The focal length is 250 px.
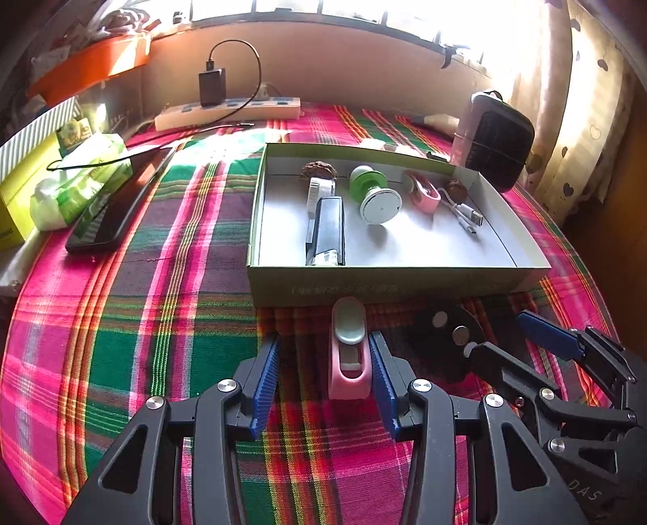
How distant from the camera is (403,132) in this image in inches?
15.23

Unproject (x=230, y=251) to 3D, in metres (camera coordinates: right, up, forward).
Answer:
(-0.063, 0.015, 0.161)

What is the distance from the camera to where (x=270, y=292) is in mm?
125

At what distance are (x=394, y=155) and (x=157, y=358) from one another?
0.824 ft

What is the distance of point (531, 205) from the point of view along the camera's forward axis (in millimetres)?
314

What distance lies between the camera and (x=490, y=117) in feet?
0.685

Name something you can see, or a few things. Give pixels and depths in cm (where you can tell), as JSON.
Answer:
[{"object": "green-and-white knob", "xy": [373, 198], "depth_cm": 17.1}, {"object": "shallow green-sided box", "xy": [363, 283], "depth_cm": 12.6}, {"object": "wipes pack", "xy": [77, 190]}, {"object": "black phone", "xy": [117, 206], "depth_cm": 17.6}, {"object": "charger", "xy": [212, 87], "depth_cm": 29.1}]

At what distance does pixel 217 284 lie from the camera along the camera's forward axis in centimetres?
14.3

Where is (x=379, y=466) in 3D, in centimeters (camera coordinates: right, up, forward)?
(2.7, -9.3, 9.2)

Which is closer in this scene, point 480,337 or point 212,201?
point 480,337

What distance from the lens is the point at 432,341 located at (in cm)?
12.6

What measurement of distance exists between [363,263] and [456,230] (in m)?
0.113

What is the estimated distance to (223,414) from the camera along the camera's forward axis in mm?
63

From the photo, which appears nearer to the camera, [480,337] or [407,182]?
[480,337]

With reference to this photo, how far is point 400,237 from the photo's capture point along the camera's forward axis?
190mm

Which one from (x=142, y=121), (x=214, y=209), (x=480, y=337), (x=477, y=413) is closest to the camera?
(x=477, y=413)

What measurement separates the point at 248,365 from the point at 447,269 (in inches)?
4.40

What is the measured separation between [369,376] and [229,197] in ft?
0.584
